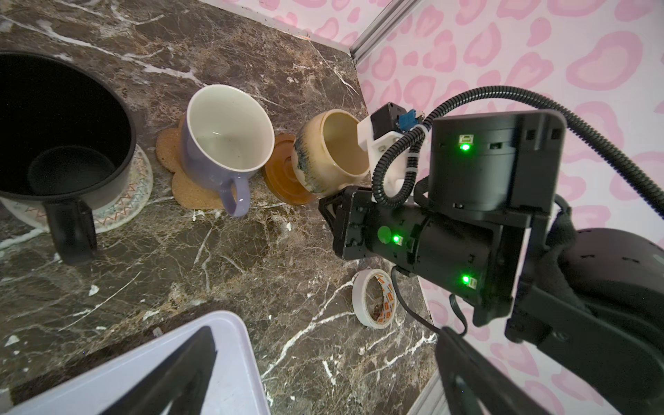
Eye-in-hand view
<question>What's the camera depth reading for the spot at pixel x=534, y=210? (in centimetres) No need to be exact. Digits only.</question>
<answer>13</answer>
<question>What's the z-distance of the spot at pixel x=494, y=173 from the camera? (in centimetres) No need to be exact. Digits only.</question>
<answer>14</answer>
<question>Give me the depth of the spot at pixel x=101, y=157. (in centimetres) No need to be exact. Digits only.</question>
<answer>23</answer>
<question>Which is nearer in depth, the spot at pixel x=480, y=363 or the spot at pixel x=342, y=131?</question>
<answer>spot at pixel x=480, y=363</answer>
